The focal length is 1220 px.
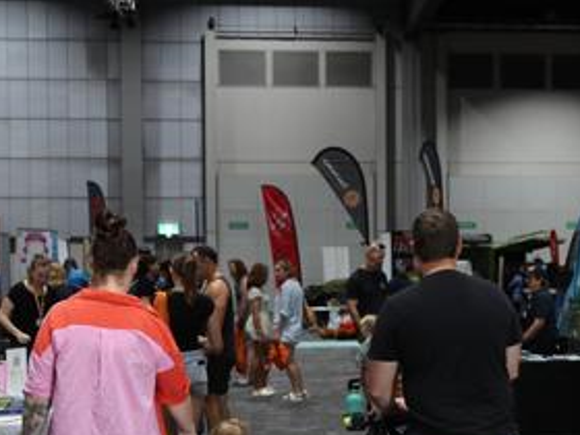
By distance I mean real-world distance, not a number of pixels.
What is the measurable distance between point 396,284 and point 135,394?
22.3 feet

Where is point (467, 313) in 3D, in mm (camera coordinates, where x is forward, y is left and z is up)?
(3450, -503, -274)

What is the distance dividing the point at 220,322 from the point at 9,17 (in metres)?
19.8

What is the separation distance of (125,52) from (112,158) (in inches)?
84.1

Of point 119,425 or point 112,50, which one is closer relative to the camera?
point 119,425

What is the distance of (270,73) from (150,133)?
2.72m

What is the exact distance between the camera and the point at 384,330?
11.5 ft

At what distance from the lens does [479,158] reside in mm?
24544

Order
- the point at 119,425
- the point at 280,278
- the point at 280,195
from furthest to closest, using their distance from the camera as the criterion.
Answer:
the point at 280,195 → the point at 280,278 → the point at 119,425

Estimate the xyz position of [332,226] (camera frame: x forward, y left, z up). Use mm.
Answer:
(25432, -882, -192)

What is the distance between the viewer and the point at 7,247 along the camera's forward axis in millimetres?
23558

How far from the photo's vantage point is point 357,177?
69.1 ft

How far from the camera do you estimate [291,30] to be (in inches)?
1004

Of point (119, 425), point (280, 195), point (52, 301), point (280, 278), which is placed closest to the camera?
point (119, 425)

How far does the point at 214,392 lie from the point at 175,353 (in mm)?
3294

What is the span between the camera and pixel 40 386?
3.74m

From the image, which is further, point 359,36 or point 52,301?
point 359,36

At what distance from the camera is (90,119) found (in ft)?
83.6

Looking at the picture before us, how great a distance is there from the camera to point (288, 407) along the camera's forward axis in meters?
11.7

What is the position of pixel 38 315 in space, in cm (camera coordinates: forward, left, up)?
(994, 198, -78)

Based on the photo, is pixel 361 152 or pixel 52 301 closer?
pixel 52 301

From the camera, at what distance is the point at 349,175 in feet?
69.2

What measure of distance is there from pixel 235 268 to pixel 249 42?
1295 cm
